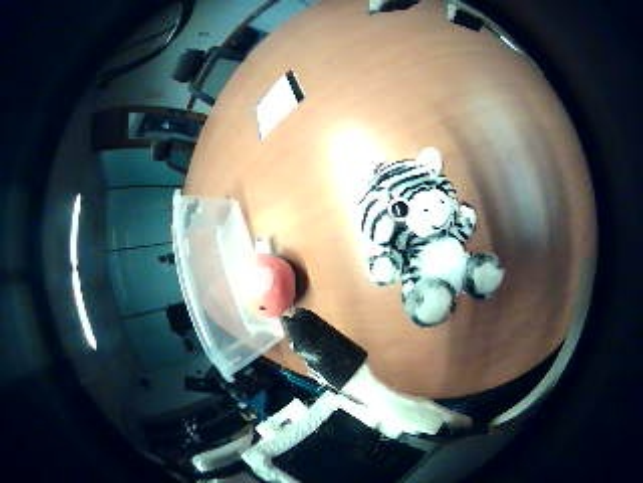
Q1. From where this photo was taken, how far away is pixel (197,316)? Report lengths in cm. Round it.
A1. approximately 20 cm

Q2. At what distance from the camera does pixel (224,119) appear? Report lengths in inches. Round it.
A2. approximately 20 in

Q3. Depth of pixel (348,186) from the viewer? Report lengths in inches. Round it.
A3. approximately 8 in

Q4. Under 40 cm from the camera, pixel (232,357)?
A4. yes

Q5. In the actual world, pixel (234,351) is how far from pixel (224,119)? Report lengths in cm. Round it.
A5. approximately 84 cm

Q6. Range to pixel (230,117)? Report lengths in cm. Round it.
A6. approximately 45 cm

